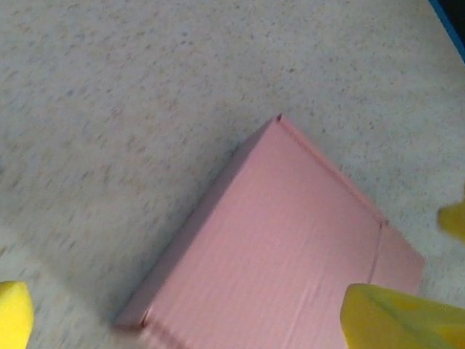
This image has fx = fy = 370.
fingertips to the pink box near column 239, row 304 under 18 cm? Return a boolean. true
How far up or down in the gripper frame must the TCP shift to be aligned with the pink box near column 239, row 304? down 6.0 cm
